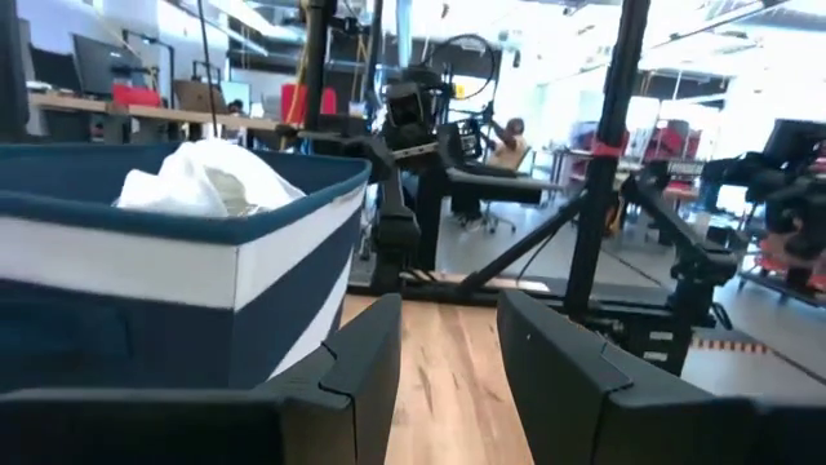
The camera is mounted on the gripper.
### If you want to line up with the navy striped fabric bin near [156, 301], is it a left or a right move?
Left.

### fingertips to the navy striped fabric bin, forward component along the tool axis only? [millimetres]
Around 65 mm forward.

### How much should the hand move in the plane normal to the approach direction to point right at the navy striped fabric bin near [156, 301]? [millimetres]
Move 124 mm left and 34 mm down.

